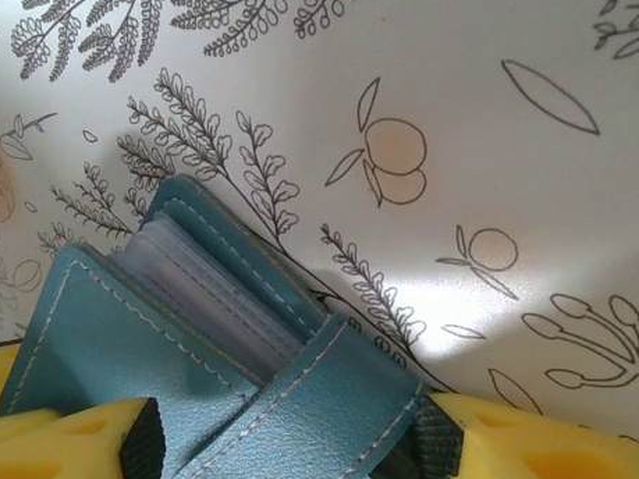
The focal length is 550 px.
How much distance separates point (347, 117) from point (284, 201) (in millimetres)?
20

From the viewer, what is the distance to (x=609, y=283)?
0.07 metres

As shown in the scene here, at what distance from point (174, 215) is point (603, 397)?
7.7 cm

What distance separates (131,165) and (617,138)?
8.6 cm

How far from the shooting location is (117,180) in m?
0.11

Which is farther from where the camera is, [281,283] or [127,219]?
[127,219]

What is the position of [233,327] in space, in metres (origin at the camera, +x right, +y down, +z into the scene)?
(-0.016, 0.016, 0.098)

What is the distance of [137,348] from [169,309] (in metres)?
0.01

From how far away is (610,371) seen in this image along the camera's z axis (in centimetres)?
8.0

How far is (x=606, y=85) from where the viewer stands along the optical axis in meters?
0.06

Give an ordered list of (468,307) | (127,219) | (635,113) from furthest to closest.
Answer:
1. (127,219)
2. (468,307)
3. (635,113)

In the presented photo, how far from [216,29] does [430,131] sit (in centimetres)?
3.8

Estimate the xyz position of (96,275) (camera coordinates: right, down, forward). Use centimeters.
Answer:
(-4.0, 0.6, 9.5)

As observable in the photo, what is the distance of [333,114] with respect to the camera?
8.2 cm

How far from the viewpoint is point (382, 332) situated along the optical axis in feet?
0.32

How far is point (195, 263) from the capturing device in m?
0.10

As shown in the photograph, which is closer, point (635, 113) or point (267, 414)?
point (635, 113)

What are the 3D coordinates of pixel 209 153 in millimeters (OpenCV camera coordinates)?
(-20, -16, 98)

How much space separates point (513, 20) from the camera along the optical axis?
0.07 metres

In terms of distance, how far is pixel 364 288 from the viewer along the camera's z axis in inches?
3.72

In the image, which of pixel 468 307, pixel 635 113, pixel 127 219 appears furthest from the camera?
pixel 127 219

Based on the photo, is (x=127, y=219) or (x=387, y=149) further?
(x=127, y=219)
